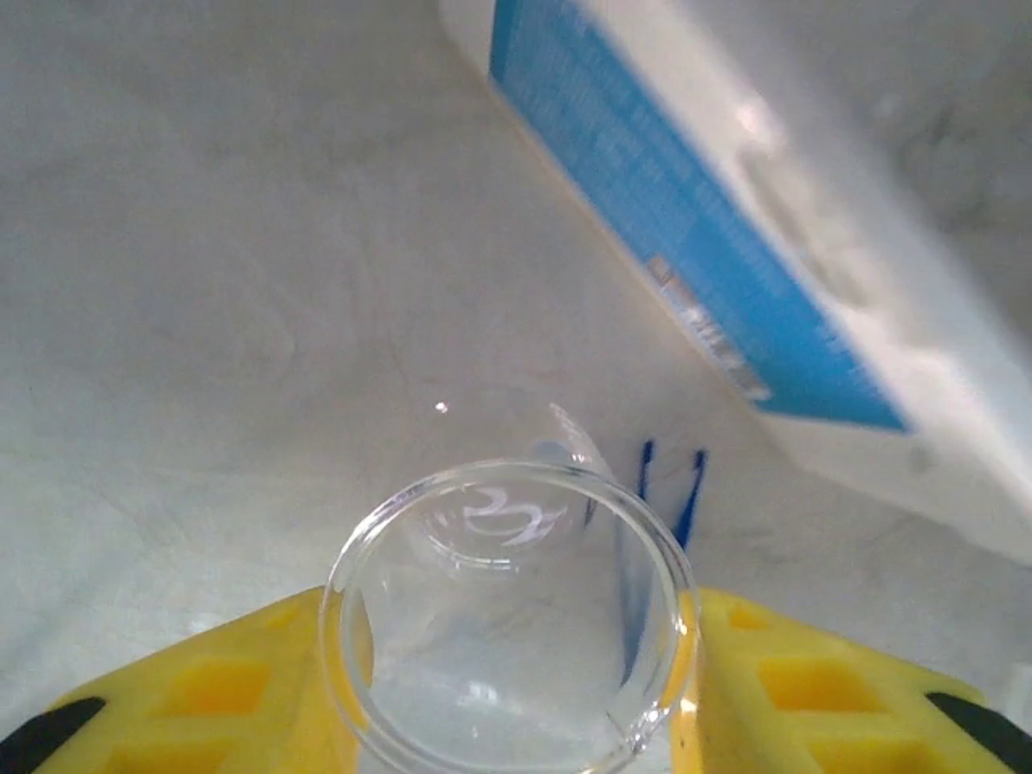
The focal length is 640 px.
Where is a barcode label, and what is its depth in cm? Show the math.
Location: (674, 291)
Opposite edges: (650, 260), (761, 399)
Span in pixels = sqrt((761 - 650)**2 + (399 - 260)**2) = 178 px
Actual span ~ 7.3 cm
Distance from the camera = focal length * actual span / span in pixels = 640 * 7.3 / 178 = 26.2 cm
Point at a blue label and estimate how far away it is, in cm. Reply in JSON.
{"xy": [657, 194], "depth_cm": 20.0}
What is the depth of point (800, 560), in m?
0.30
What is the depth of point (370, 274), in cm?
27.3
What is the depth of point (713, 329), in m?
0.25
